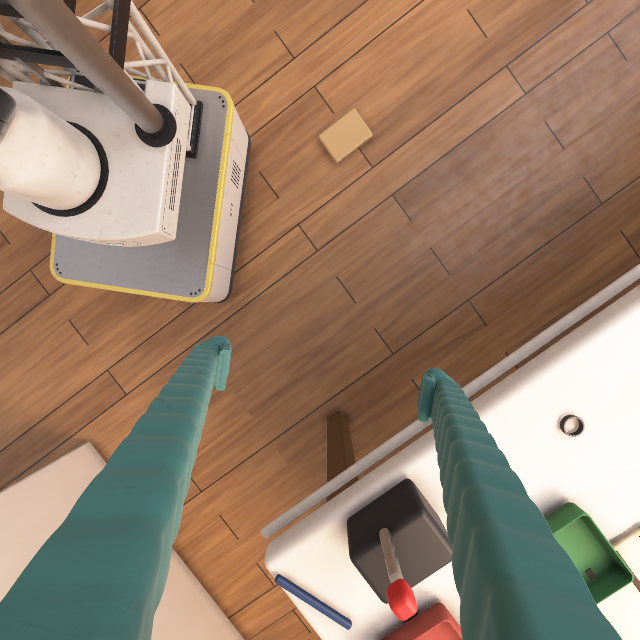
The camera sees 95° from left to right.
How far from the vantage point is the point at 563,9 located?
1099mm

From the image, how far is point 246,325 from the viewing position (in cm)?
119.2

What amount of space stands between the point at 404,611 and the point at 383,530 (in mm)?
98

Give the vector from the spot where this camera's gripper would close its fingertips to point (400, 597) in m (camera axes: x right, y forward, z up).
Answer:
(0.078, 0.001, -0.230)

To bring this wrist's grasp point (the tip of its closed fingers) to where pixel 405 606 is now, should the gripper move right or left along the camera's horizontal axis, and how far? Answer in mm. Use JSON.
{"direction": "right", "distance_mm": 83}

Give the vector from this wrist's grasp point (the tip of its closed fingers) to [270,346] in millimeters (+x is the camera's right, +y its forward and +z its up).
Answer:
(-208, 897, -53)

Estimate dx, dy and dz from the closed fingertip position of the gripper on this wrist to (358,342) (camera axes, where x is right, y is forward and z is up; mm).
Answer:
(153, 887, -36)

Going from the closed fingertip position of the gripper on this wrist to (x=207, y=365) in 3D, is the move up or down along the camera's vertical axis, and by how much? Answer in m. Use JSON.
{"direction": "up", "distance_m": 0.024}

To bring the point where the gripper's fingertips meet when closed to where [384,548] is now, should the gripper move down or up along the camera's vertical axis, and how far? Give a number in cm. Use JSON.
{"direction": "down", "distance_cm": 23.3}

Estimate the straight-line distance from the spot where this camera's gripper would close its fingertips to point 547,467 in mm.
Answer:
439

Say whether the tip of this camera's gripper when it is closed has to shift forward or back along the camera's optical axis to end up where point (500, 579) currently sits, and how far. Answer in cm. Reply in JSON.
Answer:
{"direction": "back", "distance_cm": 23.2}

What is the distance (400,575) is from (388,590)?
0.03m

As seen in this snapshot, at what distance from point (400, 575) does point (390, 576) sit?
0.038 feet

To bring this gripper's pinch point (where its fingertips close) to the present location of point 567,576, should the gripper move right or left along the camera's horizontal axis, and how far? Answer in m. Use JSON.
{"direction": "right", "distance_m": 0.053}

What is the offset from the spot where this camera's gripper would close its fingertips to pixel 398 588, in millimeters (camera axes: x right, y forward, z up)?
(78, 8, -228)

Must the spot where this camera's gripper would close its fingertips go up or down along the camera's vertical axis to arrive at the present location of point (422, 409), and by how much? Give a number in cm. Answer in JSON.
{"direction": "down", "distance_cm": 2.3}

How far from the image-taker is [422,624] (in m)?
0.46

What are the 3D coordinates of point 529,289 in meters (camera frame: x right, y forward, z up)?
(0.837, 1.158, 0.122)

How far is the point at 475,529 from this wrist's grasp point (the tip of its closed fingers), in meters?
0.22

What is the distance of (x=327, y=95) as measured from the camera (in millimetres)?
1135
